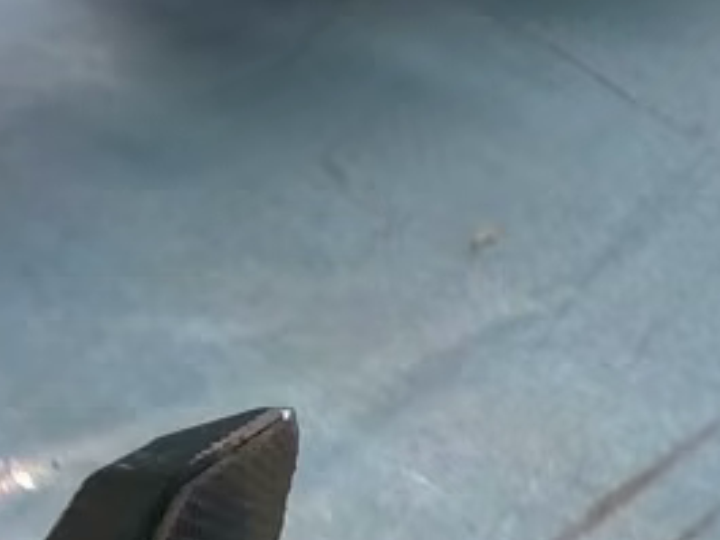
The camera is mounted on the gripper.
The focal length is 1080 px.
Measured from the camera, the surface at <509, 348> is 0.16 metres away.
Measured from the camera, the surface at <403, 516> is 0.14 metres away.
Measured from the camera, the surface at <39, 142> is 0.20 metres away.
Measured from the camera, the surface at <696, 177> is 0.18 metres away.
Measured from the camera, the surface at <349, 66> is 0.21 metres away.
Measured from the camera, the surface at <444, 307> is 0.16 metres away.
